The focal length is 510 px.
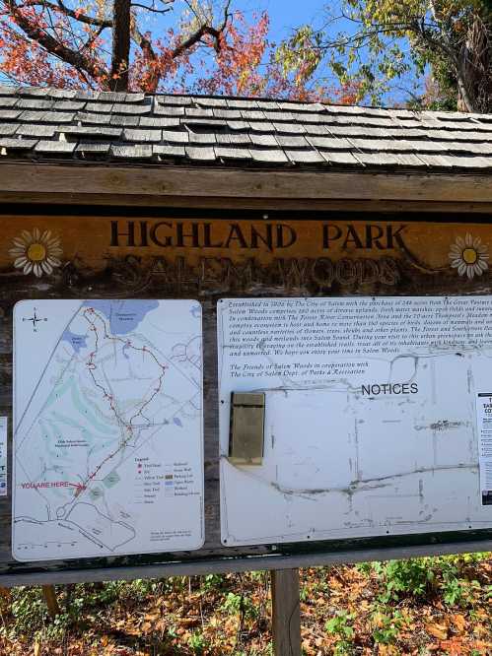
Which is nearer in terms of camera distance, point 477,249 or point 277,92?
point 477,249

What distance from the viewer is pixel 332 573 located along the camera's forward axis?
5559 millimetres

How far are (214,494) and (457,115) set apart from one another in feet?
10.5

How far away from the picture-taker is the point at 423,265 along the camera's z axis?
2.98 m

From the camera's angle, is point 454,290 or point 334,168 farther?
point 454,290

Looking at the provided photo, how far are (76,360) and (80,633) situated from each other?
128 inches

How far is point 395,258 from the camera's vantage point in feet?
9.72

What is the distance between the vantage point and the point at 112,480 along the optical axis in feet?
8.70

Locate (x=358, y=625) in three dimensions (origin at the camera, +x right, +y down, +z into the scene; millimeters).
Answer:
(999, 2651, 4500)

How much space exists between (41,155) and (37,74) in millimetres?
9679

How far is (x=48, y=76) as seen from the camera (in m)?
10.3

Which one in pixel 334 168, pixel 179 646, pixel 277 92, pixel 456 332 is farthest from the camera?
pixel 277 92

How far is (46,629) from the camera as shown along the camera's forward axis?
14.9 feet

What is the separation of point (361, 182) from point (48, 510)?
7.54 feet

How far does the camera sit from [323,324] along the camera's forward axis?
2836mm

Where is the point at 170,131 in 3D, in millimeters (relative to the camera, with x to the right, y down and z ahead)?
(-414, -1072, 2758)

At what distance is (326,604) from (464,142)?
4282 mm

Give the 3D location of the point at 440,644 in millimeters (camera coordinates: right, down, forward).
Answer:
(1613, 2632, 4203)

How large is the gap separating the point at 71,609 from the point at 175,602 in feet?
3.19

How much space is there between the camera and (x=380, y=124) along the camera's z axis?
10.8 ft

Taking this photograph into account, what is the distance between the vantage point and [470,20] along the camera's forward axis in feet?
31.4

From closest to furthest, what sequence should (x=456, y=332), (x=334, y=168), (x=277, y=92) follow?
1. (x=334, y=168)
2. (x=456, y=332)
3. (x=277, y=92)

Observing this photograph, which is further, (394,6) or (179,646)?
(394,6)
